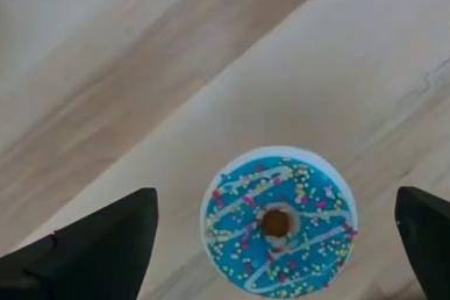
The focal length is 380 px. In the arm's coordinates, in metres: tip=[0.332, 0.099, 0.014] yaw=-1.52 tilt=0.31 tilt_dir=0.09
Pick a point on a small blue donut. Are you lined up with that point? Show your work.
Small blue donut: at (280, 178)
Spot straight below the gripper: (278, 202)
Gap right in the picture ≈ 0.000 m
Gap up in the picture ≈ 0.008 m
Picture right, in the arm's axes = (cos(yaw), sin(yaw)) = (cos(-1.52), sin(-1.52)) = (0.051, -0.999)
Picture up, in the arm's axes = (-sin(yaw), cos(yaw)) = (0.999, 0.051)
Move = gap right * picture right + gap up * picture up = 0.000 * (0.051, -0.999) + 0.008 * (0.999, 0.051) = (0.008, 0.000) m
New position = tip + move = (0.332, 0.099) + (0.008, 0.000) = (0.340, 0.099) m
Distance to move = sqrt(0.008^2 + 0.000^2) = 0.008 m
Lined up (within 0.02 m)? 0.008 < 0.02, so yes
